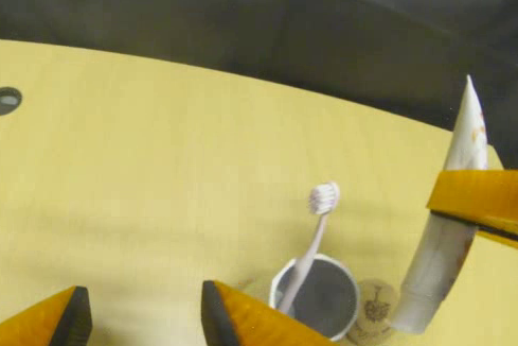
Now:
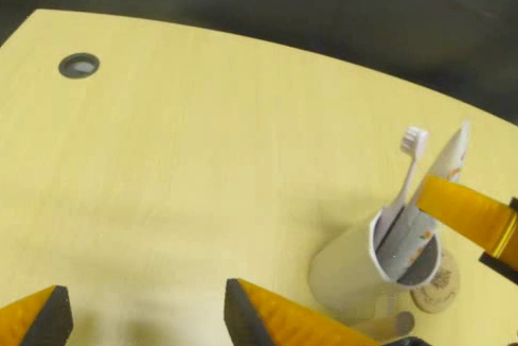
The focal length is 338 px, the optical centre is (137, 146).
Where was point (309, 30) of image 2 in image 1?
[247, 53]
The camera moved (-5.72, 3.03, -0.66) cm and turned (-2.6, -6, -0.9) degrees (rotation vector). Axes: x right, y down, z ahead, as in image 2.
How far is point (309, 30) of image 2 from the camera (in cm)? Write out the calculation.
In image 1: (247, 53)
Lens distortion: too large to triangulate
Estimated depth ≈ 49.1 cm
